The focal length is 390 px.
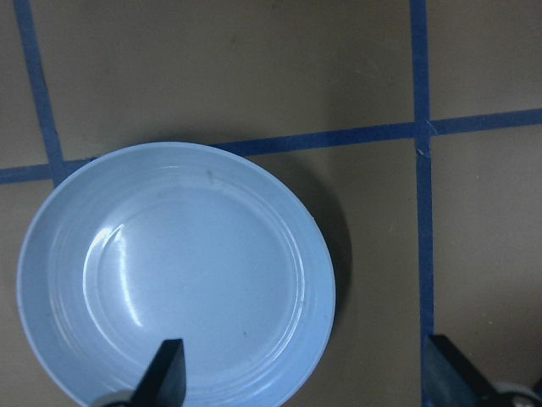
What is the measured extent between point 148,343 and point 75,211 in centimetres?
10.5

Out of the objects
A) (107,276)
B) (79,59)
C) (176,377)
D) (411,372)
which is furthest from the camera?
(411,372)

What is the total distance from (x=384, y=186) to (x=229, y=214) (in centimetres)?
10.4

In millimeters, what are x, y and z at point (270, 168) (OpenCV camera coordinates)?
(-4, -21, 257)

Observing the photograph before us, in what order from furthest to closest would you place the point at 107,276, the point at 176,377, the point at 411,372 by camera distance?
the point at 411,372
the point at 107,276
the point at 176,377

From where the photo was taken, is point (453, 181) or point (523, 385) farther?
point (523, 385)

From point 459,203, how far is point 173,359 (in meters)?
0.213

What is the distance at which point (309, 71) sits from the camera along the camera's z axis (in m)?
0.246

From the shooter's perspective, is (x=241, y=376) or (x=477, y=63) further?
(x=241, y=376)

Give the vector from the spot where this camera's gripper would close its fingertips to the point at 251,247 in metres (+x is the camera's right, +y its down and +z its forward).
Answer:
(-0.028, -0.029, 0.103)

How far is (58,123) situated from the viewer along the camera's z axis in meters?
0.250

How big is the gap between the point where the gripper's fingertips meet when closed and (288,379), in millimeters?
130

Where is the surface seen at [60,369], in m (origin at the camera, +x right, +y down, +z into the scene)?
(-0.146, 0.114, 0.263)

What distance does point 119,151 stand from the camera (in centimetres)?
22.8

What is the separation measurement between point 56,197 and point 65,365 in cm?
11.9

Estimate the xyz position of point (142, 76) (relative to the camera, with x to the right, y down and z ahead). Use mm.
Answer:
(-84, -78, 245)

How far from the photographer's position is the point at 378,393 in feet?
0.950

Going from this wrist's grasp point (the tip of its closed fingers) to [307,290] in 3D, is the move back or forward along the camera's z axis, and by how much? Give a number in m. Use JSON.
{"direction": "forward", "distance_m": 0.105}

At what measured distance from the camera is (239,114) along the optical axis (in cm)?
25.0

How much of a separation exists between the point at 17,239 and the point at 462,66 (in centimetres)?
31.4

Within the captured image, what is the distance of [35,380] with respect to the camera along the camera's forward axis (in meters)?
0.285

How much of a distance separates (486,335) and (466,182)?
11.4 cm

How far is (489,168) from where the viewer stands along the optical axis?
0.259 metres

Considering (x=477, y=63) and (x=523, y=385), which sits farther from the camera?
(x=523, y=385)

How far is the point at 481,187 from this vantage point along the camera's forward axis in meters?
0.261

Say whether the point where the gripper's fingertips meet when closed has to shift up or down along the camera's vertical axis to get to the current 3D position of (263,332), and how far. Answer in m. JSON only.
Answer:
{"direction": "down", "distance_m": 0.033}

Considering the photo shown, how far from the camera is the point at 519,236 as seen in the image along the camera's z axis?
26.8cm
